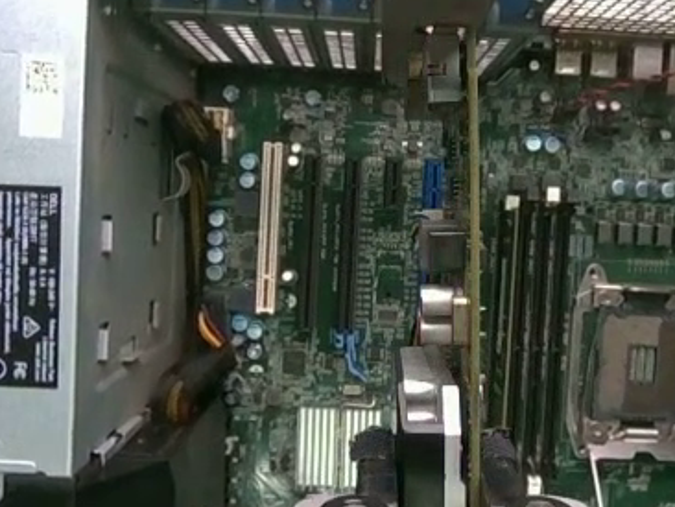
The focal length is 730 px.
Query: is the spot at (176,170) behind the spot at (113,318) depth-wise
[A] No
[B] Yes
Result: [B]
Query: Depth reading at the spot at (235,26)?
[A] 476 mm
[B] 170 mm
[C] 285 mm
Result: [C]
Query: Is the spot at (633,21) nearer to the point the photo was taken from than the spot at (404,312)?
[A] Yes
[B] No
Result: [A]
Query: the depth at the spot at (137,238)?
[A] 172 mm
[B] 299 mm
Result: [B]
Query: At what distance from the camera does the spot at (233,85) appear?
[A] 180 mm
[B] 375 mm
Result: [B]
